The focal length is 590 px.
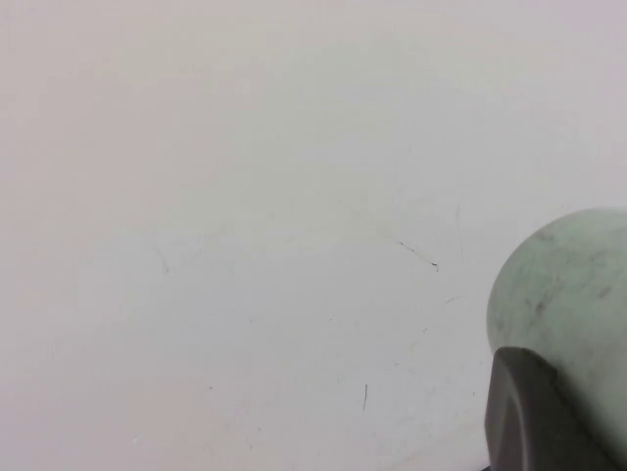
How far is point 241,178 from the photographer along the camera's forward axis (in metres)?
0.520

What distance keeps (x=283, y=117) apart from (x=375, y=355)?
0.258 meters

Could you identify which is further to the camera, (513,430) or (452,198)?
(452,198)

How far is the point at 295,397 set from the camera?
57.8 centimetres

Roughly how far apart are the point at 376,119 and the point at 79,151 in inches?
10.38

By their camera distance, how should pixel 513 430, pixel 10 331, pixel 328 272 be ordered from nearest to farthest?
pixel 513 430 → pixel 10 331 → pixel 328 272

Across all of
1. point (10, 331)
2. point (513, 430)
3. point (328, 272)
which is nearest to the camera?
point (513, 430)

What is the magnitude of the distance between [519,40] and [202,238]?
0.378 meters

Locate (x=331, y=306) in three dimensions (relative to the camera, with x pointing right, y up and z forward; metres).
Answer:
(0.015, -0.063, 0.579)

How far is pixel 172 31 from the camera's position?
47.6 centimetres

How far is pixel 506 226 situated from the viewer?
650 mm

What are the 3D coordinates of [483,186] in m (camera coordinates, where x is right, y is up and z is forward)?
(0.177, 0.058, 0.630)

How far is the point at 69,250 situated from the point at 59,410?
0.129 metres

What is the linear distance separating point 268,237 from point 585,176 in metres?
0.384

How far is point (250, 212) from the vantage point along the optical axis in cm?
52.8

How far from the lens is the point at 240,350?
545 millimetres

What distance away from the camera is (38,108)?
17.56 inches

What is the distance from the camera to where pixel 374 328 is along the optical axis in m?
0.604

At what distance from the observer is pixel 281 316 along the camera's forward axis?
55.8 centimetres

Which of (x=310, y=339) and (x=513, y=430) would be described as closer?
(x=513, y=430)

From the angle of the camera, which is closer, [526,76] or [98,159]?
[98,159]

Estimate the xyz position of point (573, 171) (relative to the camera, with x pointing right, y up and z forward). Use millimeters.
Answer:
(290, 79, 675)

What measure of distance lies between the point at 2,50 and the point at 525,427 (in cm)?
45.8
